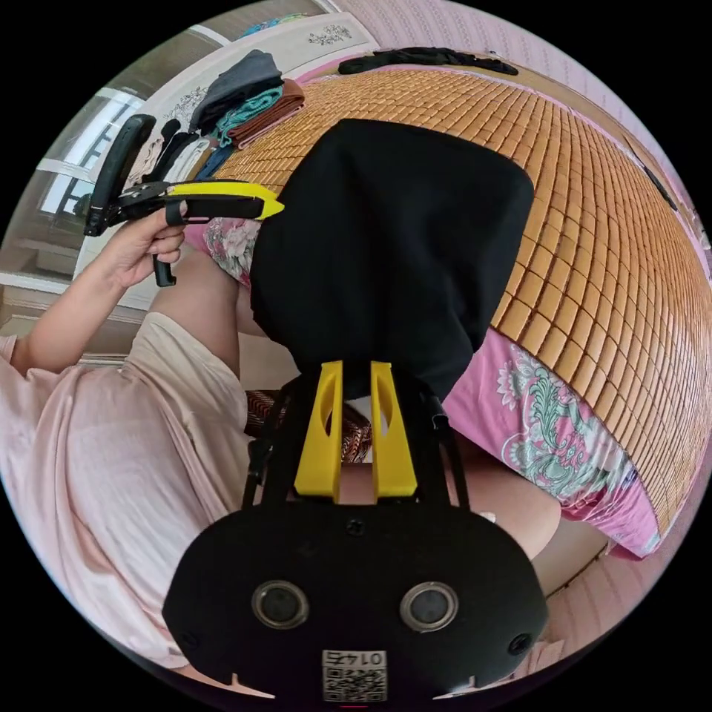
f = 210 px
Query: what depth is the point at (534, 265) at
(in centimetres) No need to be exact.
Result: 14
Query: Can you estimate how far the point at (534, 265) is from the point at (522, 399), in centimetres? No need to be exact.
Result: 12
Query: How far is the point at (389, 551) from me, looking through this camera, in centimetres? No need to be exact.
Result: 4
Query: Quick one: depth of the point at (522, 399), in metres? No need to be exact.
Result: 0.14
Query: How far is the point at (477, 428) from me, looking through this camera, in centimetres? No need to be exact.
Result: 17
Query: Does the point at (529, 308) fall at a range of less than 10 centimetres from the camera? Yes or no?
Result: no
